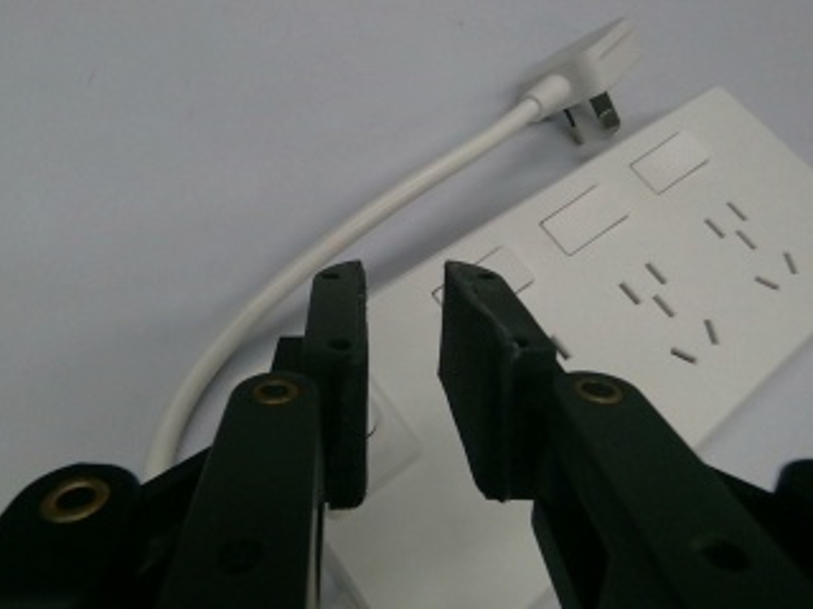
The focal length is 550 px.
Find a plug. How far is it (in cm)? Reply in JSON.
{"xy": [593, 62], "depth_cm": 18.5}
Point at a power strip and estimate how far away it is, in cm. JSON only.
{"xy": [692, 252], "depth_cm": 17.2}
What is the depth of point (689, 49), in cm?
24.3
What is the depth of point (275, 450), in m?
0.06
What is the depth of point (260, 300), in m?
0.16
